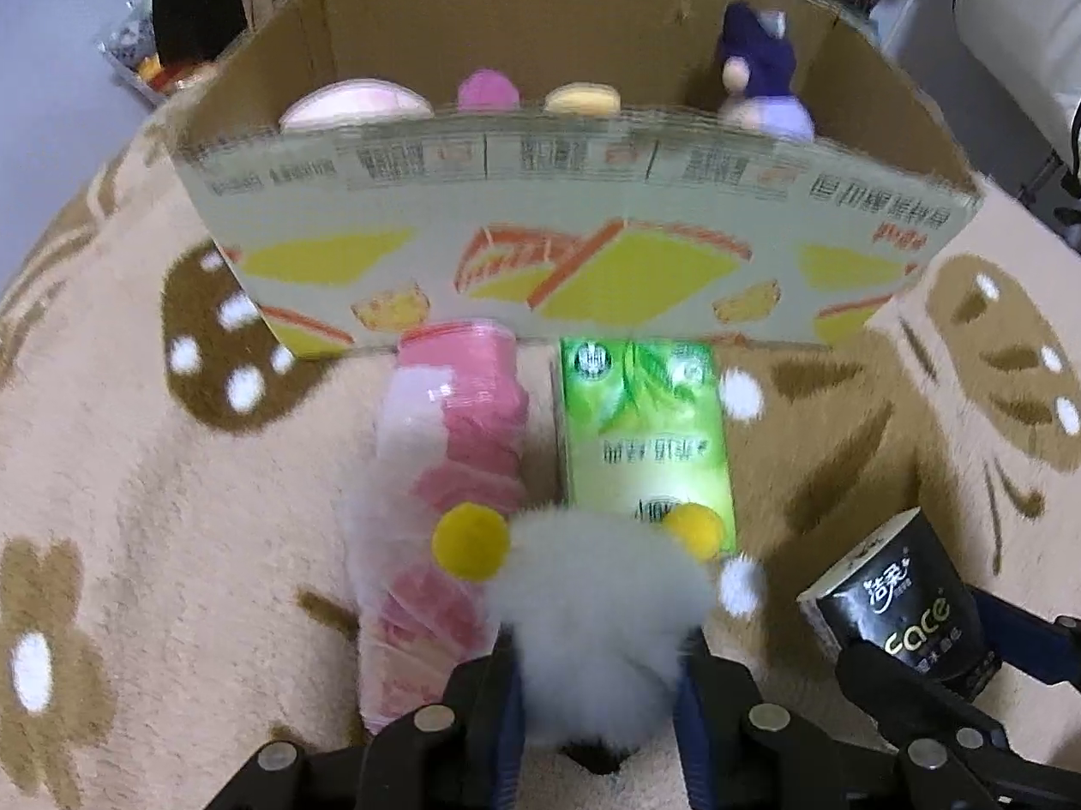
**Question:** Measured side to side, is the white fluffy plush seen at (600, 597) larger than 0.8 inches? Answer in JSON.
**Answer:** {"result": true}

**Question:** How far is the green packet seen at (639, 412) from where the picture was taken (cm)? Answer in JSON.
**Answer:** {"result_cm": 16.1}

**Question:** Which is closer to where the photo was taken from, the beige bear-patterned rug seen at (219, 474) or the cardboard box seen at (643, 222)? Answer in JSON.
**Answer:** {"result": "cardboard box"}

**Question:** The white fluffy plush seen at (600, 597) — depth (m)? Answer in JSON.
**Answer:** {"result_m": 0.099}

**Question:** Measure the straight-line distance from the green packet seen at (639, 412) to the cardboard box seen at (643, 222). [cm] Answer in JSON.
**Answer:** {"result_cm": 5.8}

